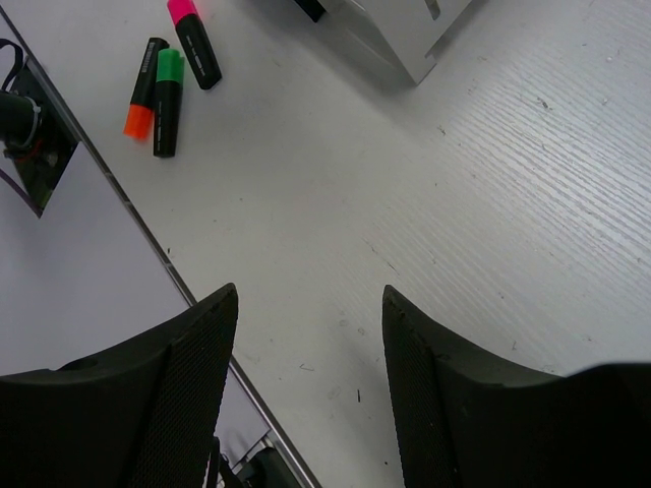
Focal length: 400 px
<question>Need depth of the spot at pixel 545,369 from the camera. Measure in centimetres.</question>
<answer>23.1 cm</answer>
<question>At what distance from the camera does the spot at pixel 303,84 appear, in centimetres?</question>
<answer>32.7 cm</answer>
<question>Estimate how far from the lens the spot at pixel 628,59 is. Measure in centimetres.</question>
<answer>22.1 cm</answer>
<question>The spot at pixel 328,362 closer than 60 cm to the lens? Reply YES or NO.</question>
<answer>YES</answer>
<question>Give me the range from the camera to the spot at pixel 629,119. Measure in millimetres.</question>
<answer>219 mm</answer>
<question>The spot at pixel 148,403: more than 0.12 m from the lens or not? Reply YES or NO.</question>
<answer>NO</answer>
